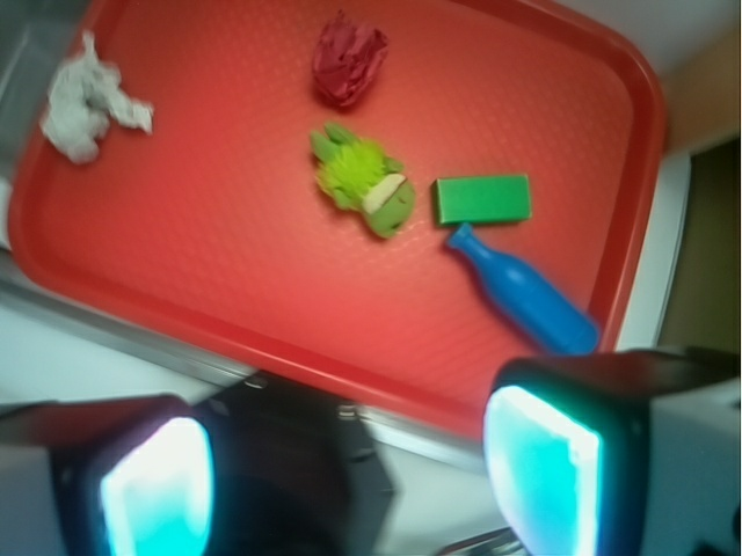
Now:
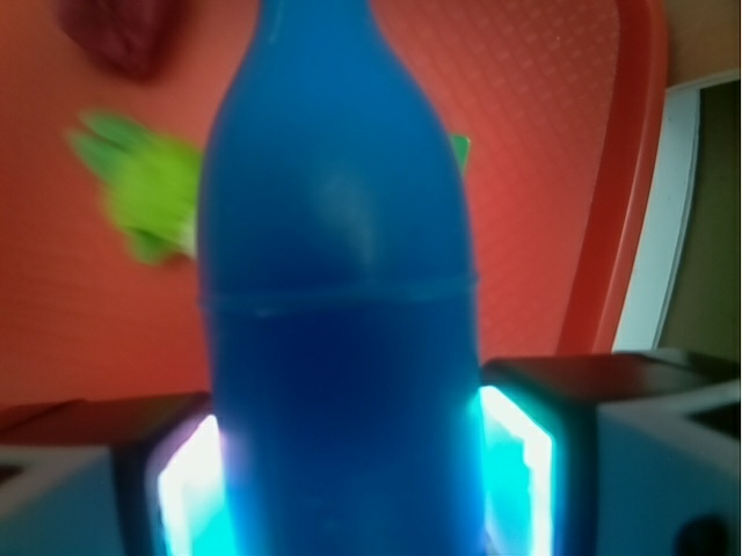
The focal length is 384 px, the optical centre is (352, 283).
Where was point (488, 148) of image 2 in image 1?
[544, 182]
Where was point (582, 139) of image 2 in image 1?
[605, 185]
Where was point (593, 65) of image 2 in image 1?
[613, 141]
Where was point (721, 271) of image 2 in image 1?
[703, 280]
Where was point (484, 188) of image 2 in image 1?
[540, 206]
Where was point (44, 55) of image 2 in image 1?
[283, 86]
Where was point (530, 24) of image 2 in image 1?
[574, 113]
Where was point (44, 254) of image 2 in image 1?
[256, 203]
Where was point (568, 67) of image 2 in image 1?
[597, 141]
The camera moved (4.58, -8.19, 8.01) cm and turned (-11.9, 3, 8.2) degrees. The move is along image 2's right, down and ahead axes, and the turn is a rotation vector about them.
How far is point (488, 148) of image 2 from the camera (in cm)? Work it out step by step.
Match in image 1: (544, 182)
Lens distortion: small
Without the rotation = (544, 182) rotated by (11.9, -3, -8.2) degrees = (512, 67)
Disparity in y = 67 - 148 = -81 px
Pixels from centre = 67 - 283 = -216 px
Depth = (focal length * move down - pixels from centre * move ahead) / disparity = (384 * (-8.19) - (-216) * 8.01) / (-81) = (-3144.96 - (-1730.16)) / (-81) = -1414.8 / (-81) = 17.5 cm
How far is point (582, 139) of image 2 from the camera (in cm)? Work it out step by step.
Match in image 1: (605, 185)
Lens distortion: too large to triangulate
Estimated depth ≈ 17.1 cm
